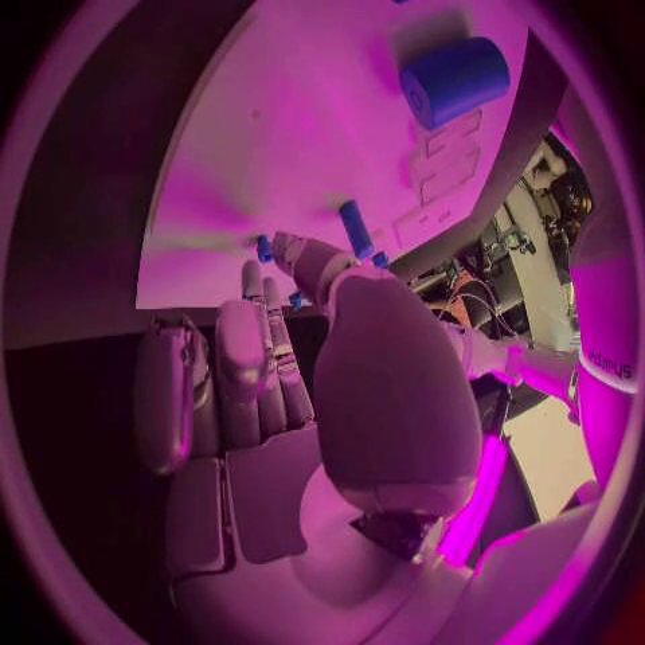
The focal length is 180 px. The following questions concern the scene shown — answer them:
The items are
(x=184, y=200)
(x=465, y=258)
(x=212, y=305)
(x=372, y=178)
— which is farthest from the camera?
(x=465, y=258)

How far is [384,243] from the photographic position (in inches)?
9.96

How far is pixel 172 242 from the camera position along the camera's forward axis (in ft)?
0.315

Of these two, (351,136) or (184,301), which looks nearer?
(351,136)

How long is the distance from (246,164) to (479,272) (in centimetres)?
82.0

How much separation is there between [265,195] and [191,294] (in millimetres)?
127

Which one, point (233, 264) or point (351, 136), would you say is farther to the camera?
point (233, 264)

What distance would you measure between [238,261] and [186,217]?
0.229ft

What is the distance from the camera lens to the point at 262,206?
0.371 ft

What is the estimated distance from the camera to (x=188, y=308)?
18.9cm

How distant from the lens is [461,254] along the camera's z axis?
1.963 feet

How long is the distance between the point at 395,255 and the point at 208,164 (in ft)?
1.068

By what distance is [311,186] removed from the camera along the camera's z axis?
0.116 metres

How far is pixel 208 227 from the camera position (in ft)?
0.345

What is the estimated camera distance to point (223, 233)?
11.7cm

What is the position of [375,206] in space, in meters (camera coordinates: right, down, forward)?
(0.057, -0.094, 0.165)

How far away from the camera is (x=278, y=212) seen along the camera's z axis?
0.126 metres

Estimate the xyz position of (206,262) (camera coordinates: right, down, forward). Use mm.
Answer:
(-97, -40, 135)

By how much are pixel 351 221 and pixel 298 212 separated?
42 millimetres

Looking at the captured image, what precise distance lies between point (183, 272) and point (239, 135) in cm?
10.8

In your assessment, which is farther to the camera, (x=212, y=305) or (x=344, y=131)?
(x=212, y=305)

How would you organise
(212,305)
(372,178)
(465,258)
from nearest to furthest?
(372,178)
(212,305)
(465,258)

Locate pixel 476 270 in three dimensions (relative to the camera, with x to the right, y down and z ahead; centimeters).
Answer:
(62.9, -16.2, 55.6)
